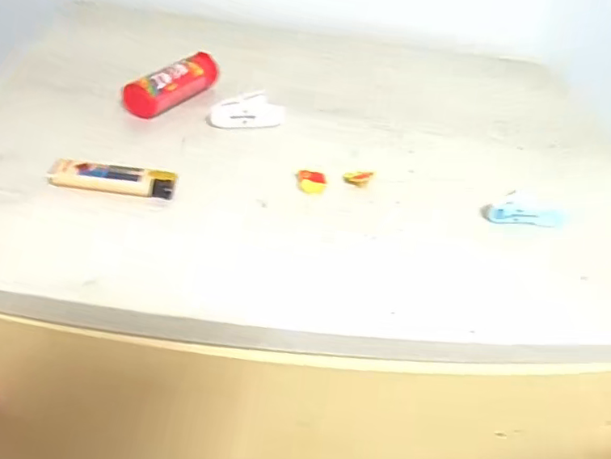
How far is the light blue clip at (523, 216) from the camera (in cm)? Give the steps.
Endpoints: (483, 211), (564, 217)
True size ≈ 6.1 cm
Apparent size = sqrt((564 - 483)^2 + (217 - 211)^2) = 81 px
Focal length ≈ 530 px
Depth = focal length * true size / apparent size = 530 * 6.1 / 81 = 39.9 cm
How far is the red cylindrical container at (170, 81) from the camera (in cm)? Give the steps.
Endpoints: (124, 108), (218, 66)
True size ≈ 9.1 cm
Apparent size = sqrt((218 - 124)^2 + (108 - 66)^2) = 103 px
Depth = focal length * true size / apparent size = 530 * 9.1 / 103 = 46.8 cm
